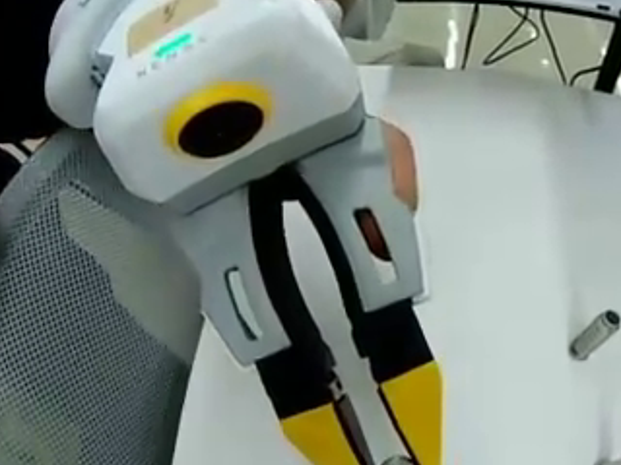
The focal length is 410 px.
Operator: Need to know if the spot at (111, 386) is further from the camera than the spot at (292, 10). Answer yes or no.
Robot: Yes.
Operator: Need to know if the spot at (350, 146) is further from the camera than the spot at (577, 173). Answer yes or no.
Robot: No.
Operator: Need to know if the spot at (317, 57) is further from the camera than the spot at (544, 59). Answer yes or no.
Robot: No.
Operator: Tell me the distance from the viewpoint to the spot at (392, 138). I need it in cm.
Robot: 14.5 centimetres.
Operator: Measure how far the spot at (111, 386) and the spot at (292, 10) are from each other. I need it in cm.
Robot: 26.4 centimetres.
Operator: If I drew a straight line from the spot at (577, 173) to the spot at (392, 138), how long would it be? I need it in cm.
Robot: 29.0 centimetres.
